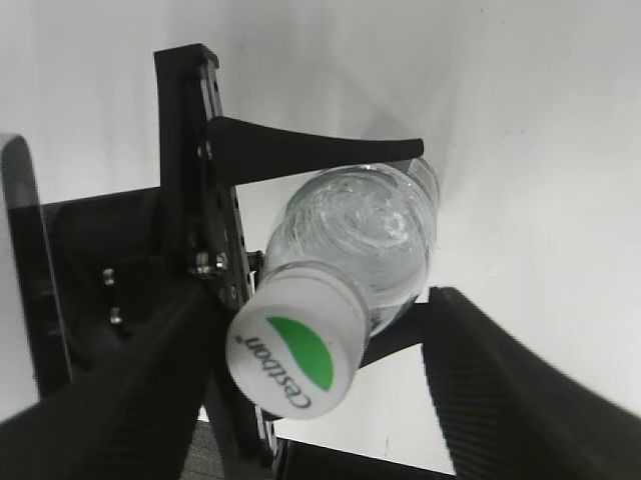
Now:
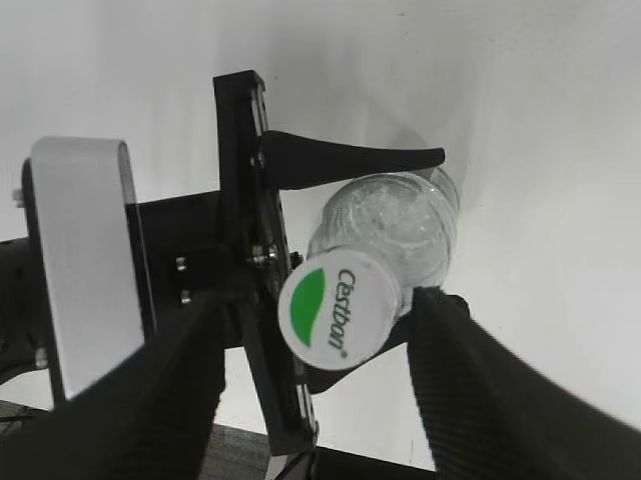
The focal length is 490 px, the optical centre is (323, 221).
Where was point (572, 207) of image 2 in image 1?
[561, 198]
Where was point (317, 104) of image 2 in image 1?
[286, 81]
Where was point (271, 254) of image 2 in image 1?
[219, 264]
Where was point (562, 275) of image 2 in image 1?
[548, 270]
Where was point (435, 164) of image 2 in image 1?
[412, 156]
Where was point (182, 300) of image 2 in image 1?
[112, 319]
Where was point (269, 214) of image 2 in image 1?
[220, 214]
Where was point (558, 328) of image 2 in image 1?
[542, 326]
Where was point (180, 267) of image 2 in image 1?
[108, 281]
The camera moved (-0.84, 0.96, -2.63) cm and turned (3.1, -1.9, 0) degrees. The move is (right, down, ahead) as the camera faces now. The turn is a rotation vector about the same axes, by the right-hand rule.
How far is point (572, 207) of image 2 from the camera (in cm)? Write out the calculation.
Match in image 1: (561, 198)
Lens distortion: small
With the camera's turn undone = (561, 198) rotated by (-3.1, 1.9, 0) degrees = (581, 224)
Shift in y = 224 − 207 = 17 px
Pixels from centre = 224 − 221 = 3 px
Depth = (focal length × move down − pixels from centre × move ahead) ÷ shift = (490 × 0.96 − 3 × (-2.63)) ÷ 17 = (470.4 − (-7.89)) ÷ 17 = 478.29 ÷ 17 = 28.1 cm
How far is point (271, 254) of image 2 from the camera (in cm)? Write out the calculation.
Match in image 1: (219, 264)
Lens distortion: small
With the camera's turn undone = (219, 264) rotated by (-3.1, 1.9, 0) degrees = (235, 291)
Shift in y = 291 − 254 = 37 px
Pixels from centre = 291 − 221 = 70 px
Depth = (focal length × move down − pixels from centre × move ahead) ÷ shift = (490 × 0.96 − 70 × (-2.63)) ÷ 37 = (470.4 − (-184.1)) ÷ 37 = 654.5 ÷ 37 = 17.7 cm
